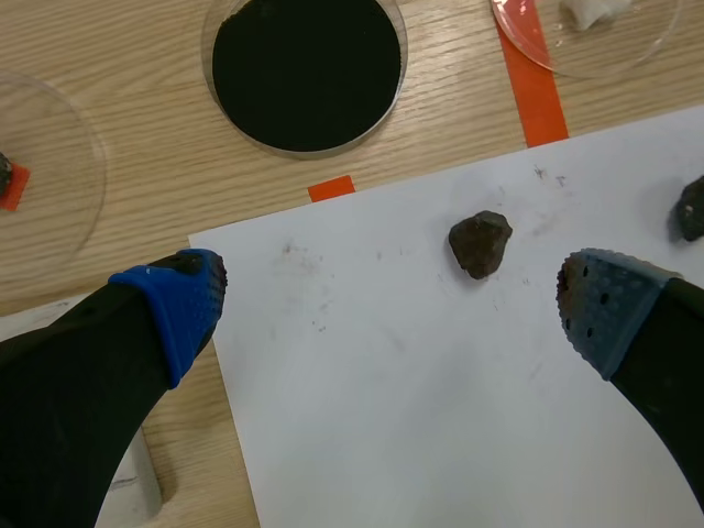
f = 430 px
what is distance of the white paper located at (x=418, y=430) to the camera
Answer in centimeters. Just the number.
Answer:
19.5
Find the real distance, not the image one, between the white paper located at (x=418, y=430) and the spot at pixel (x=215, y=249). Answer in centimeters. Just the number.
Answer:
12.3
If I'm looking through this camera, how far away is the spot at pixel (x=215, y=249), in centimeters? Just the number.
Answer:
19.5
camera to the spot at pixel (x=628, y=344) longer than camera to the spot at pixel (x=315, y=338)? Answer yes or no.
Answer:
No
